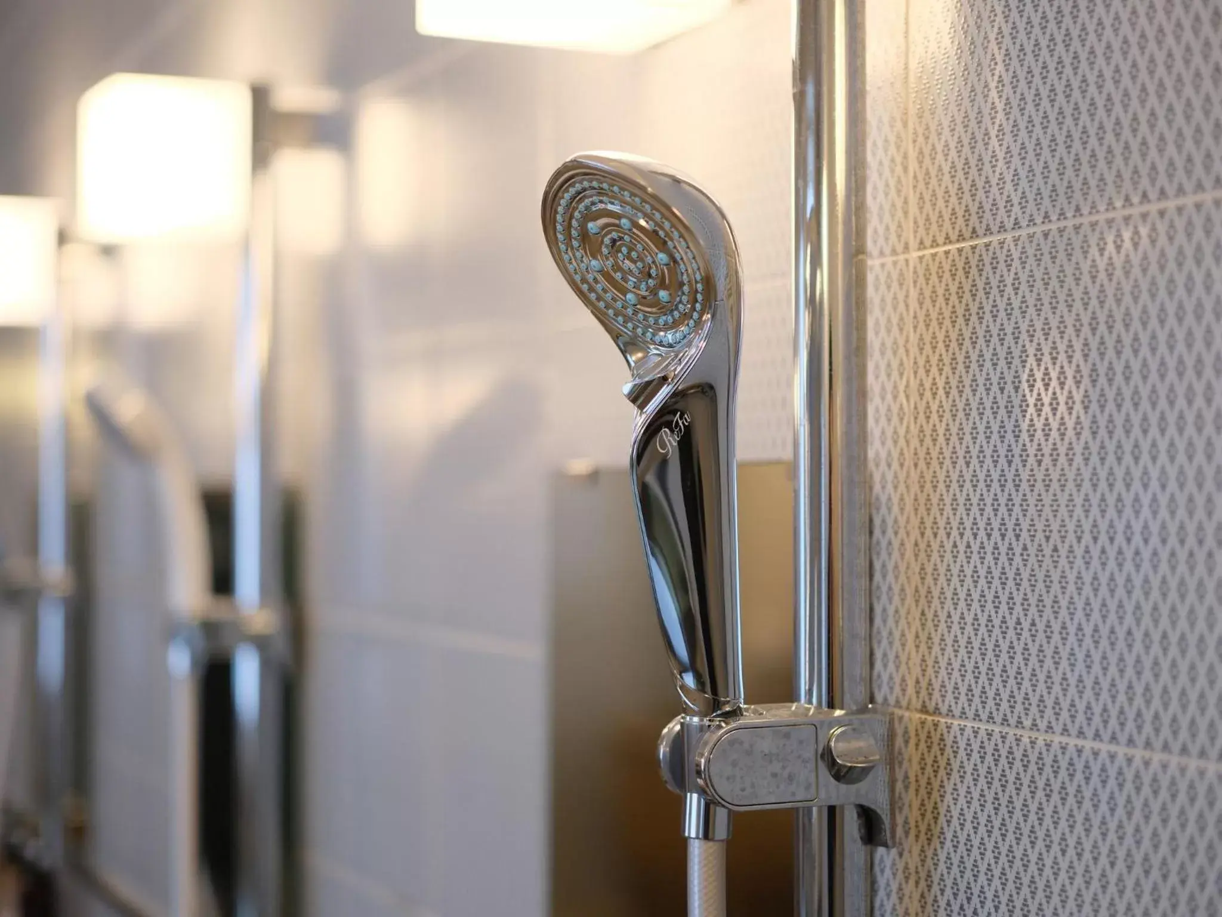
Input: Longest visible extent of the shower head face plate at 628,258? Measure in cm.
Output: I'd put the shower head face plate at 628,258 at 8.6cm.
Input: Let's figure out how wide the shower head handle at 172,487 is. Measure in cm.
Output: The shower head handle at 172,487: about 2.6cm.
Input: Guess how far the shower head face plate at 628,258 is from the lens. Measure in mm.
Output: That's 926mm.
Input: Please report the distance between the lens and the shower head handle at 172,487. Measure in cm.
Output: Its depth is about 155.6cm.
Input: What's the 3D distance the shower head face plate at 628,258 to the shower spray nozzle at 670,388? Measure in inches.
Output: approx 2.2in
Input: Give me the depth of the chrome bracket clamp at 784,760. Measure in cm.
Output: Around 95.2cm.
